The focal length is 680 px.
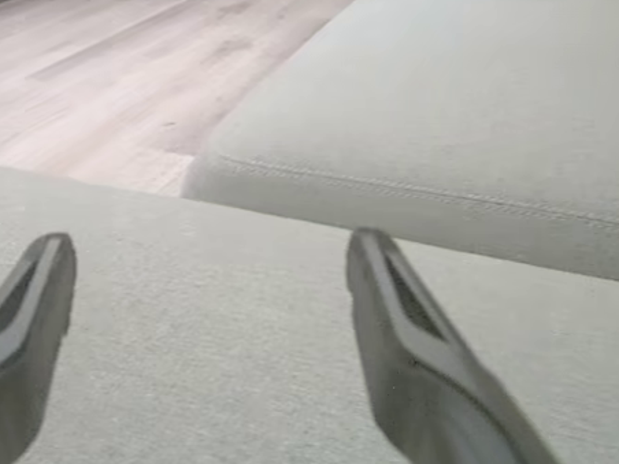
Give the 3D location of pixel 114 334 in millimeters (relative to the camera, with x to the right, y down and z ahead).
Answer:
(-106, 56, 358)

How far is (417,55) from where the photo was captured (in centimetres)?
84.5

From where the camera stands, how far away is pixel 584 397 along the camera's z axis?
13.27 inches

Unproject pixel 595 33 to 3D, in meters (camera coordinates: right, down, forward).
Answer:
(0.379, -0.268, 0.960)

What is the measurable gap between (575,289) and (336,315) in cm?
14.9

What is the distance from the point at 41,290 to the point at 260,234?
37.8cm

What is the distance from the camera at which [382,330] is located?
0.299 ft

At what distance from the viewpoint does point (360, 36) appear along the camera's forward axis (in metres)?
0.943

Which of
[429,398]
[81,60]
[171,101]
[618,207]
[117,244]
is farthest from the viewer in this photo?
[81,60]

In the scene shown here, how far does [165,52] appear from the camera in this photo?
2.085 meters

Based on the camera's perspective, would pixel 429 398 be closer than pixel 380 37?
Yes

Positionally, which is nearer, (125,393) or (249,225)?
(125,393)

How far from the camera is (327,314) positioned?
0.385m

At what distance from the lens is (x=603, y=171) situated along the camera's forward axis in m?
0.619

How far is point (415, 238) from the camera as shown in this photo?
624 mm

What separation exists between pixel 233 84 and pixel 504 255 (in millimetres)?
1356

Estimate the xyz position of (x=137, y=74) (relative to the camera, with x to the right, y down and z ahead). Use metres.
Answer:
(-0.497, -0.456, 1.889)

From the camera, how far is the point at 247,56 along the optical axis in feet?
6.777

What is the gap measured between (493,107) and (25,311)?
66.8cm

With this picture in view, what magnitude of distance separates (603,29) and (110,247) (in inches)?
32.29

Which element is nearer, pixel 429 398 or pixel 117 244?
pixel 429 398

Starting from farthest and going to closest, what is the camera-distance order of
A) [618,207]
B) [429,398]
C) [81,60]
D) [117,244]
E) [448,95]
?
[81,60]
[448,95]
[618,207]
[117,244]
[429,398]

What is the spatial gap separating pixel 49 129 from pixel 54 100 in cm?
20.7
